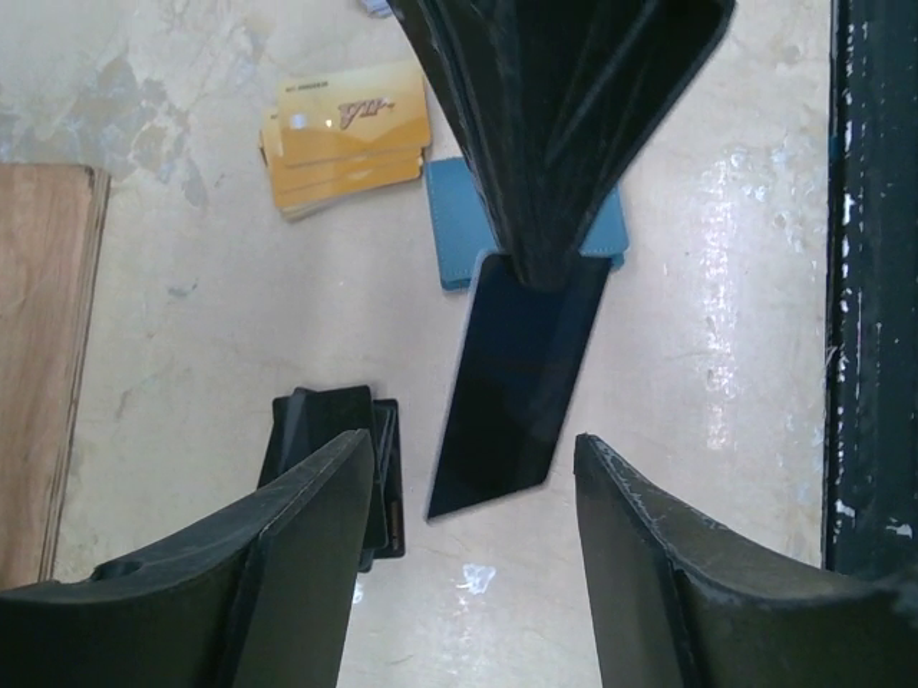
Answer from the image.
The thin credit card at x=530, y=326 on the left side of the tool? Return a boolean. false
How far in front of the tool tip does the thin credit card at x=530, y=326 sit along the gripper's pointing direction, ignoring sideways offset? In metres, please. 0.039m
